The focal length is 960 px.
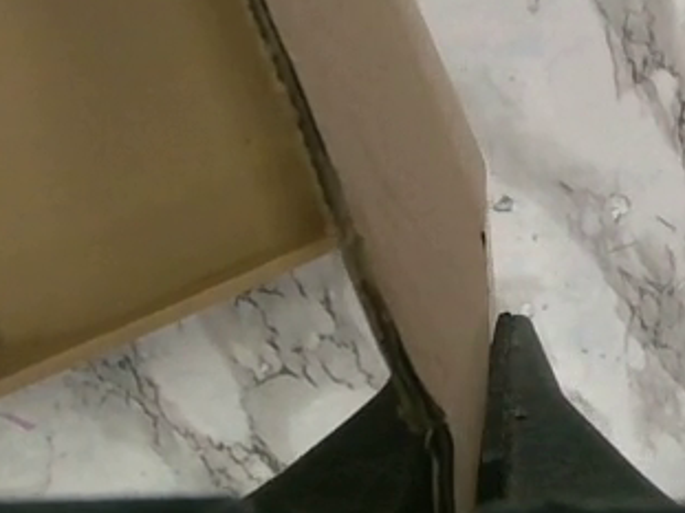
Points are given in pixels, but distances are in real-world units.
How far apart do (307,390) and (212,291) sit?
0.209 feet

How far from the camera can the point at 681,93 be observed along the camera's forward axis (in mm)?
353

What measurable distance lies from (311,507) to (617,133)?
0.30 m

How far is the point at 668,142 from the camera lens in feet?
1.16

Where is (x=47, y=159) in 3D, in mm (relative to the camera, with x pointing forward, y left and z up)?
(349, 98, 34)

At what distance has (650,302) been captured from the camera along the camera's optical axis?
0.36 m

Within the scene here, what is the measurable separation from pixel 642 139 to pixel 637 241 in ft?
0.13

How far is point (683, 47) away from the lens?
0.35 metres

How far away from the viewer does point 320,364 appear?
35.9 centimetres

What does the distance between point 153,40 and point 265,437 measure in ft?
0.48

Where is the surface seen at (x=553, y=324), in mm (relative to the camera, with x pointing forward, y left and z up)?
(359, -81, -26)

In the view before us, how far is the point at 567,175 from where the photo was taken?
0.35 m

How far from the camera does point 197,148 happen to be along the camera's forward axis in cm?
35.0

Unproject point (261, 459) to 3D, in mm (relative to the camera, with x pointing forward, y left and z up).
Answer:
(361, 27, -73)

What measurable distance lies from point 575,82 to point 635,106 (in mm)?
25

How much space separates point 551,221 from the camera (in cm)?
35.6

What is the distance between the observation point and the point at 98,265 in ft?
1.16
